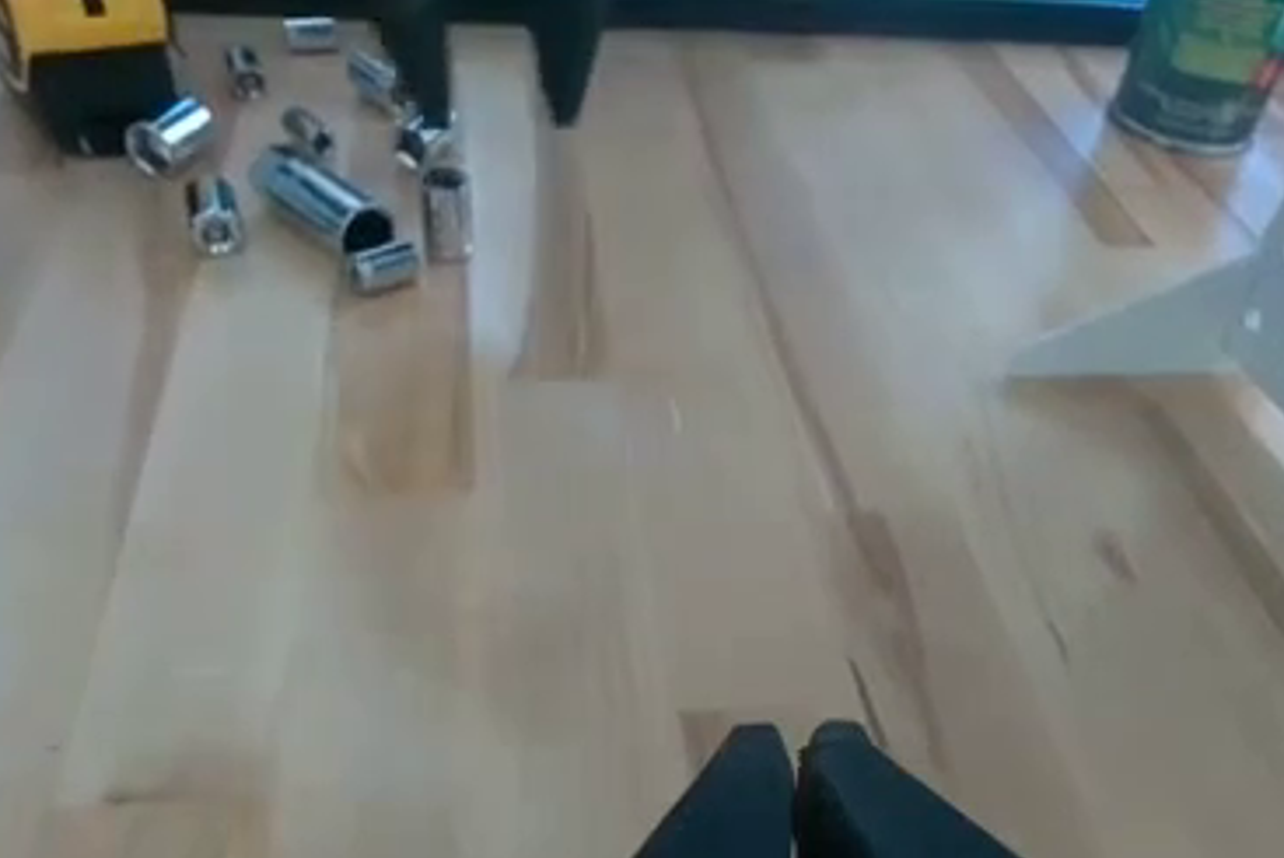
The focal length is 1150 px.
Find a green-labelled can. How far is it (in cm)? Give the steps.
Location: (1226, 12)
Edge pixels: (1146, 20), (1277, 67)
Apparent span = √((1277 - 1146)² + (67 - 20)²) = 139 px
Real span ≈ 5.9 cm
Depth = focal length × real span / apparent span = 1150 × 5.9 / 139 = 48.8 cm
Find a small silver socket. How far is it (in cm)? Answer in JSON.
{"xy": [215, 208], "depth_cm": 37.2}
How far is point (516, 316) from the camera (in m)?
0.37
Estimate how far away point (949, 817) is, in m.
0.08
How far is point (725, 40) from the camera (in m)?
0.55
